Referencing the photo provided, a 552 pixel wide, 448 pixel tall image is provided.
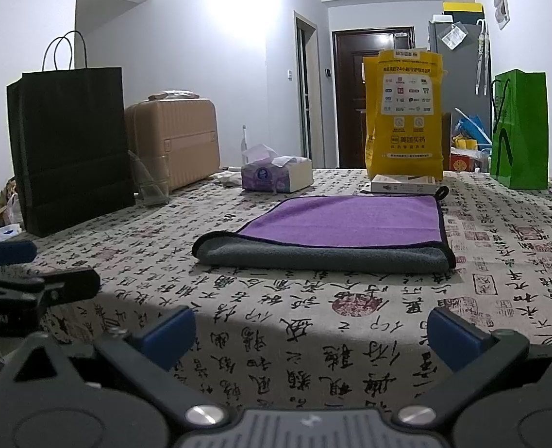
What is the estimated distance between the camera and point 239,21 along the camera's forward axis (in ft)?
9.727

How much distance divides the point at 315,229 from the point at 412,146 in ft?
1.290

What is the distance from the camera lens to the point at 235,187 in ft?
2.854

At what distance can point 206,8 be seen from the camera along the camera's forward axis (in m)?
3.044

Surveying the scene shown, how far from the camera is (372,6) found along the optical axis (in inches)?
165.51

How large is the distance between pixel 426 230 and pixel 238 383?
309 millimetres

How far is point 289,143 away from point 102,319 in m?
3.388

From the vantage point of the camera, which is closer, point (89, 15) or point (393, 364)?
point (393, 364)

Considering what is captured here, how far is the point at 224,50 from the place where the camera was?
3.096 meters

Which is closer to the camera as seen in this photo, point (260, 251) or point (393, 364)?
point (393, 364)

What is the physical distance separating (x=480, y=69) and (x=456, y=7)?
0.692 m

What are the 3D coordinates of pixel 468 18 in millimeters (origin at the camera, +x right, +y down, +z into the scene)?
(1725, -1927, 2584)

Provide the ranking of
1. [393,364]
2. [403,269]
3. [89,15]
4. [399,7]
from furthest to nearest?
[399,7] > [89,15] > [403,269] > [393,364]

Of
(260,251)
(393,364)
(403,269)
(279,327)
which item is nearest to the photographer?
(393,364)

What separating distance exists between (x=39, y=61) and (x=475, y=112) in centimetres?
373.2

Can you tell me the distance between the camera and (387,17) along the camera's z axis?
165.16 inches

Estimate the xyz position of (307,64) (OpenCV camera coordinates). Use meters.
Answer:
(0.353, -1.986, 4.182)

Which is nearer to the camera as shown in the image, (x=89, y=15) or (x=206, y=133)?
(x=206, y=133)

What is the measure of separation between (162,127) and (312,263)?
0.584 meters

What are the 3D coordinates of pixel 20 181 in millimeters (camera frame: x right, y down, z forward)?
(-539, -87, 613)

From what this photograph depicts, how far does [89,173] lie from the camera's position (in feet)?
2.217

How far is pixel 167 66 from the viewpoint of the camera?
3357mm

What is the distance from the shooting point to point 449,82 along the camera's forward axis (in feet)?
9.188
